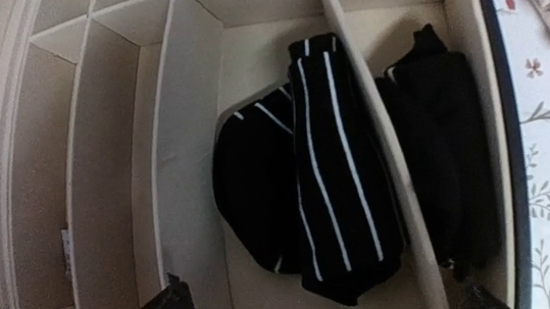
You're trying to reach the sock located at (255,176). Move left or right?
left

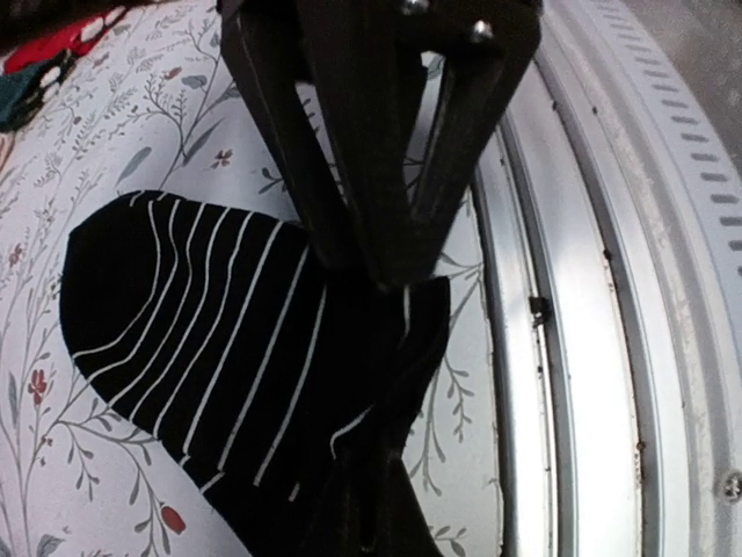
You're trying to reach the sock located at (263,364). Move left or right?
left

